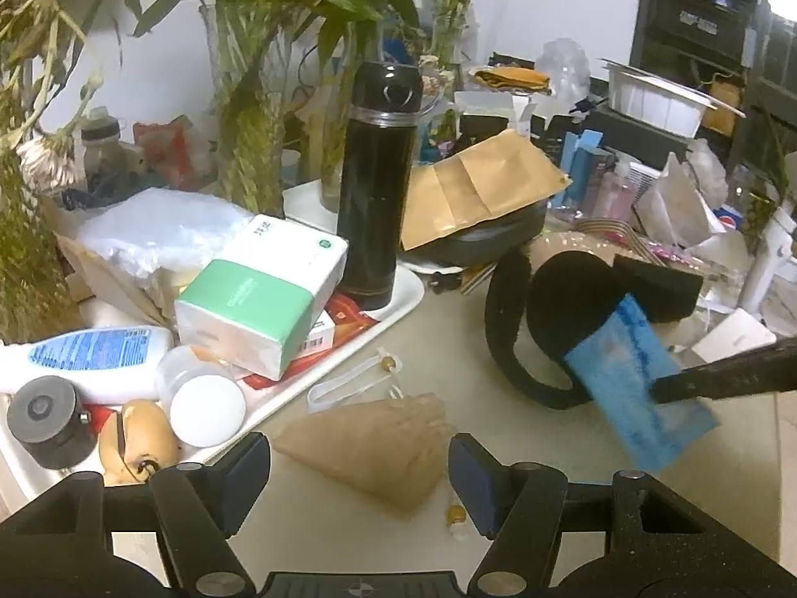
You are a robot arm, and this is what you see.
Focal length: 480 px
Mirror the photo across its vertical centre line. From the beige cloth pouch, which way is the packet located at (636, 381) now, left or right? Format: JSON

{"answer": "left"}

A horizontal scan of the image sees the beige cloth pouch before the packet located at (636, 381). At which edge, right or left, does the scan finish? Format: JSON

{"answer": "right"}

